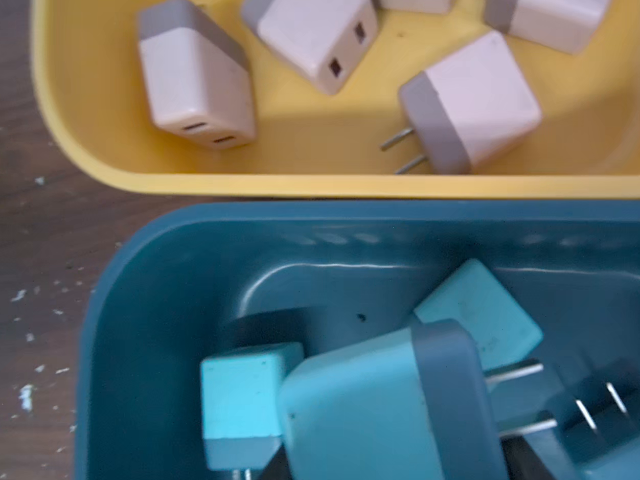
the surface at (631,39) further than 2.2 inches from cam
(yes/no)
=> Yes.
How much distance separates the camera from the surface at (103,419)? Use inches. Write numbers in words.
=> Six inches.
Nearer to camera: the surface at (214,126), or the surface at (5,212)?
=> The surface at (214,126).
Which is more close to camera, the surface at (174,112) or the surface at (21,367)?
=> The surface at (174,112).
